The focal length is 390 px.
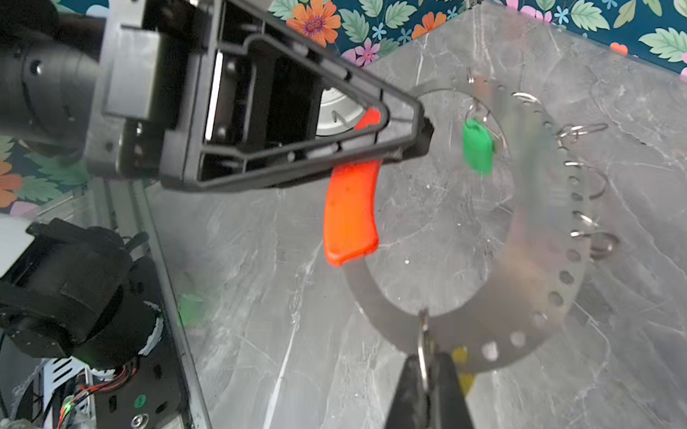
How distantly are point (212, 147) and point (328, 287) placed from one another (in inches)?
12.55

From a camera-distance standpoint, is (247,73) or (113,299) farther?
(113,299)

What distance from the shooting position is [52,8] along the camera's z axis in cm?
17.8

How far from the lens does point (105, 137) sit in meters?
0.149

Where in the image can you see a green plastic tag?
[476, 144]

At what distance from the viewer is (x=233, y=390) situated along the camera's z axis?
421 millimetres

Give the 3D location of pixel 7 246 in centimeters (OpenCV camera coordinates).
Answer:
(-24.5, 1.6, 36.1)

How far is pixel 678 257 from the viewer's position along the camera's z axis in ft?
1.118

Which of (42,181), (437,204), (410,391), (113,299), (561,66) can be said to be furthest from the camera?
(42,181)

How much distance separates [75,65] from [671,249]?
1.571 ft

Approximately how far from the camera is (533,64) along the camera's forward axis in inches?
22.63

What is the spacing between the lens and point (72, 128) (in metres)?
0.174

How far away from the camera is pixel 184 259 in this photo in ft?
1.771

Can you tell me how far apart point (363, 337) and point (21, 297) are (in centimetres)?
26.4

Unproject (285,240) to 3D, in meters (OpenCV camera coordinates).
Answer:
(-0.064, 0.026, 0.509)

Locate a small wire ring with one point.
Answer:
(423, 338)

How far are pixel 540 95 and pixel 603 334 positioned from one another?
340mm

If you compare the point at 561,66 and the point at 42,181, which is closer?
the point at 561,66

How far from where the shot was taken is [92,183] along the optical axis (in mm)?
685

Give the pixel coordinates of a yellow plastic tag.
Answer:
[467,384]
